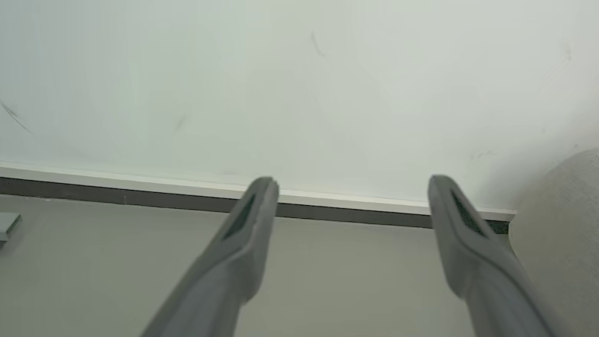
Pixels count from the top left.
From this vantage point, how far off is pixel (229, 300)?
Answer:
0.076 meters
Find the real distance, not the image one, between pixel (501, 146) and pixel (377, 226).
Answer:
0.302 meters
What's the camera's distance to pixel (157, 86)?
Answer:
0.616 meters
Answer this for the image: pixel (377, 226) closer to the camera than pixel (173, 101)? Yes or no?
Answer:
no
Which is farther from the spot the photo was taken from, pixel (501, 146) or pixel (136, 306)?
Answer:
pixel (501, 146)
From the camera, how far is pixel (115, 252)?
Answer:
0.664 meters
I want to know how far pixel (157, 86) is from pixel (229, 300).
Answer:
0.600 meters
